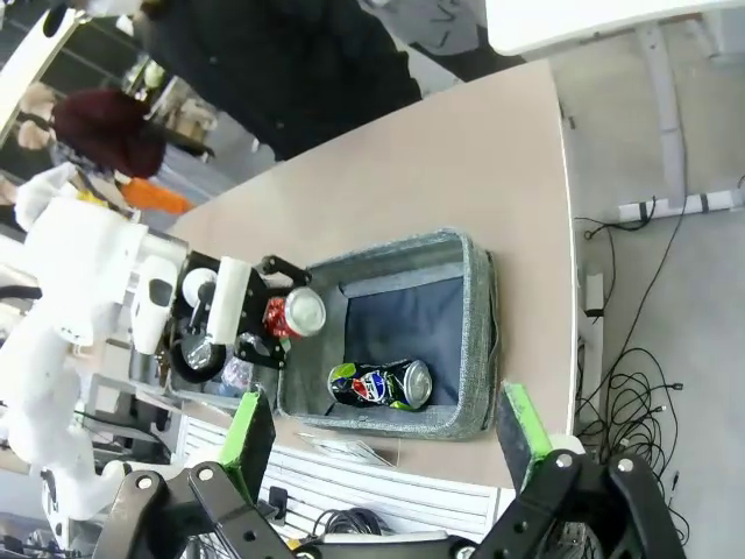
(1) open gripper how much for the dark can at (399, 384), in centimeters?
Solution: around 4.9 centimeters
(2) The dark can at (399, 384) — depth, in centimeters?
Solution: around 48.8 centimeters
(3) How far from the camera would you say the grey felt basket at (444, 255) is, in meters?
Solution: around 0.517 meters
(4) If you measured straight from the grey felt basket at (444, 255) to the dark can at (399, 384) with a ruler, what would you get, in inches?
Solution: around 6.5 inches
